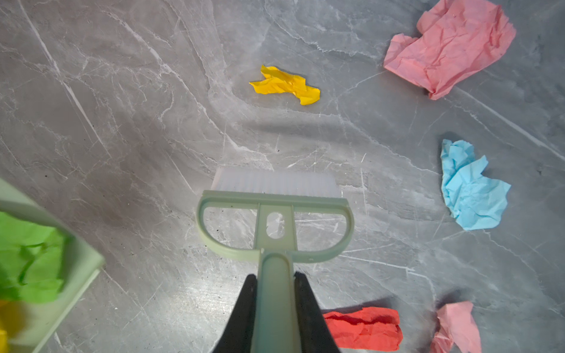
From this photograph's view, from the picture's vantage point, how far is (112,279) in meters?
0.253

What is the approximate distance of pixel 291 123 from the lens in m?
0.250

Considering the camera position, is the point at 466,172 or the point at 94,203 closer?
the point at 466,172

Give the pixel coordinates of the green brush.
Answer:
(275, 210)

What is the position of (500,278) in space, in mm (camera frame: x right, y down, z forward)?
(231, 101, 225)

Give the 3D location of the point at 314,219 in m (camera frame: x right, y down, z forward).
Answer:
(0.038, 0.047, 0.241)

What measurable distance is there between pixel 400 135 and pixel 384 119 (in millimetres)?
26

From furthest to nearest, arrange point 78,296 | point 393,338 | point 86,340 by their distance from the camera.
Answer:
point 86,340 → point 393,338 → point 78,296

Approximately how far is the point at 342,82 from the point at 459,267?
9.28 inches

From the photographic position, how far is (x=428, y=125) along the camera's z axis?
239 millimetres

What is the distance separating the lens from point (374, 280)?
23.4cm

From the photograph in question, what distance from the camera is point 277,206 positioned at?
128 mm

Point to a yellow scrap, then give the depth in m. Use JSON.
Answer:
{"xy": [286, 85], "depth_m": 0.245}

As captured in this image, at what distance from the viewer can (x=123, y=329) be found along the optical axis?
24.9cm

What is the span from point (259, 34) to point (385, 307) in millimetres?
346

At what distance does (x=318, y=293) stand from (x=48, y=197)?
0.377 metres

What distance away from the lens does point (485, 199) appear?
0.219 metres

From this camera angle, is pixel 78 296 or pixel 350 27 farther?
pixel 350 27

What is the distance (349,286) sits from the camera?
23.5 centimetres
